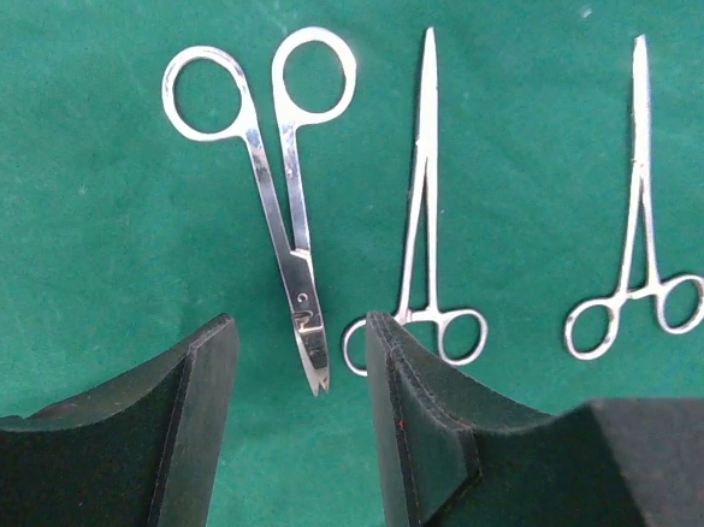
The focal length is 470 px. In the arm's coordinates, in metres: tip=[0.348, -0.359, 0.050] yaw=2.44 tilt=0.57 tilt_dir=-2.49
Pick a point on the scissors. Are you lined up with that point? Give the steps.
Scissors: pixel (265, 199)
Spot straight below the gripper: (292, 291)
Gap right in the picture ≈ -0.009 m
Gap up in the picture ≈ 0.034 m
Picture right, in the arm's axes = (cos(yaw), sin(yaw)) = (cos(2.44), sin(2.44)) = (-0.764, 0.645)
Picture up, in the arm's axes = (-sin(yaw), cos(yaw)) = (-0.645, -0.764)
Move = gap right * picture right + gap up * picture up = -0.009 * (-0.764, 0.645) + 0.034 * (-0.645, -0.764) = (-0.015, -0.032) m
Target = tip + move = (0.348, -0.359) + (-0.015, -0.032) = (0.333, -0.391) m
Length of the move = sqrt((-0.015)^2 + (-0.032)^2) = 0.035 m
Lined up (within 0.02 m)? 0.035 >= 0.02, so no
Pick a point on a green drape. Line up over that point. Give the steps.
Green drape: pixel (55, 270)
Spot straight below the gripper: (292, 291)
Gap right in the picture ≈ -0.082 m
Gap up in the picture ≈ 0.012 m
Picture right, in the arm's axes = (cos(yaw), sin(yaw)) = (cos(2.44), sin(2.44)) = (-0.764, 0.645)
Picture up, in the arm's axes = (-sin(yaw), cos(yaw)) = (-0.645, -0.764)
Move = gap right * picture right + gap up * picture up = -0.082 * (-0.764, 0.645) + 0.012 * (-0.645, -0.764) = (0.055, -0.062) m
Target = tip + move = (0.348, -0.359) + (0.055, -0.062) = (0.403, -0.421) m
Length of the move = sqrt(0.055^2 + (-0.062)^2) = 0.083 m
Lined up already (within 0.02 m)? 0.083 >= 0.02, so no
